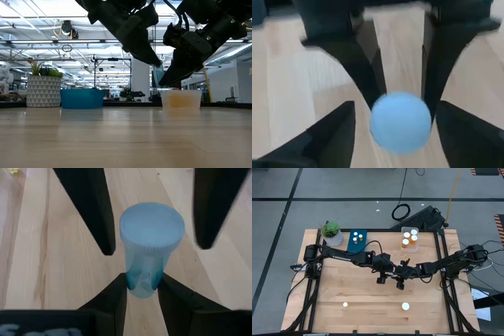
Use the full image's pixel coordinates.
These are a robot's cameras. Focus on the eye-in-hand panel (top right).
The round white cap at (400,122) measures 0.027 m across.
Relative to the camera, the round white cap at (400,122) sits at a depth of 0.099 m.
